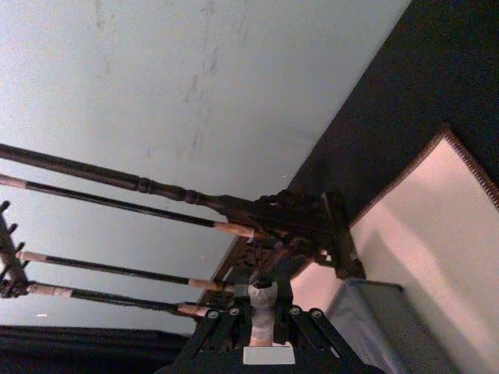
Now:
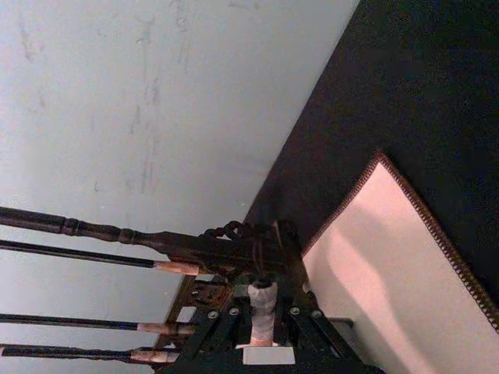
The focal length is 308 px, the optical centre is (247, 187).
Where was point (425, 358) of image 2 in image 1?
[478, 322]
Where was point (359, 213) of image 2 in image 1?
[416, 188]
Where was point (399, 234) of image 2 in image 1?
[459, 208]
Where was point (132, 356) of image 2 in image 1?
[179, 308]
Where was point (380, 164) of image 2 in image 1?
[444, 140]
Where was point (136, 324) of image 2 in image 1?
[188, 279]
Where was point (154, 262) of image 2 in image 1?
[215, 223]
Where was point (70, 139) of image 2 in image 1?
[130, 104]
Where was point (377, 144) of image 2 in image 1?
[442, 120]
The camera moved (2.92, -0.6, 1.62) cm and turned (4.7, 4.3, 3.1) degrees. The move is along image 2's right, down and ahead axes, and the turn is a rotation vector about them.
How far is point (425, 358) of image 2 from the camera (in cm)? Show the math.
Same point in image 1: (478, 322)
Lens distortion: small
Corrected for the turn = (478, 322) rotated by (-4.7, -4.3, -3.1) degrees = (459, 333)
Shift in x = 459 - 425 = 34 px
Pixels from centre = 459 - 247 = 212 px
Depth = (focal length * move right - pixels from centre * move ahead) / shift = (308 * 2.92 - 212 * 1.62) / 34 = (899.36 - 343.44) / 34 = 555.92 / 34 = 16.4 cm
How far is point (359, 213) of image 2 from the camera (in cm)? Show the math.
Same point in image 1: (416, 188)
Lens distortion: small
Corrected for the turn = (416, 188) rotated by (-4.7, -4.3, -3.1) degrees = (388, 205)
Shift in x = 388 - 359 = 29 px
Pixels from centre = 388 - 247 = 141 px
Depth = (focal length * move right - pixels from centre * move ahead) / shift = (308 * 2.92 - 141 * 1.62) / 29 = (899.36 - 228.42) / 29 = 670.94 / 29 = 23.1 cm
